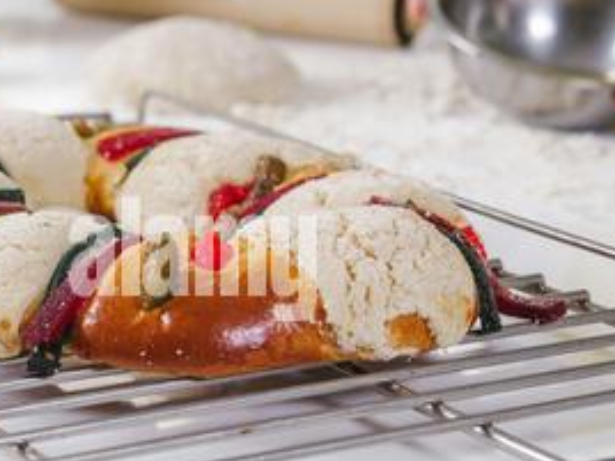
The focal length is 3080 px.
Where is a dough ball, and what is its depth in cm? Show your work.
Location: (191, 65)
Endpoints: (90, 60), (294, 67)
Size in pixels = √((294 - 90)² + (67 - 60)²) = 204 px
Actual size ≈ 12.5 cm
Depth = focal length · actual size / size in pixels = 3080 · 12.5 / 204 = 188.7 cm
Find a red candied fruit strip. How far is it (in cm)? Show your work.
Location: (69, 297)
Endpoints: (26, 347), (125, 237)
Size in pixels = √((125 - 26)² + (347 - 237)²) = 148 px
Actual size ≈ 6.4 cm
Depth = focal length · actual size / size in pixels = 3080 · 6.4 / 148 = 133.2 cm
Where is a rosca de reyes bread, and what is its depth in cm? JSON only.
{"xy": [177, 278], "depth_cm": 132.7}
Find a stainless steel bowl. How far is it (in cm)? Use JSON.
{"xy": [556, 42], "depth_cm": 189.8}
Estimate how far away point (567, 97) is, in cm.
180.8
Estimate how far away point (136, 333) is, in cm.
131.6
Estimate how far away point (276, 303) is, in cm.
131.8
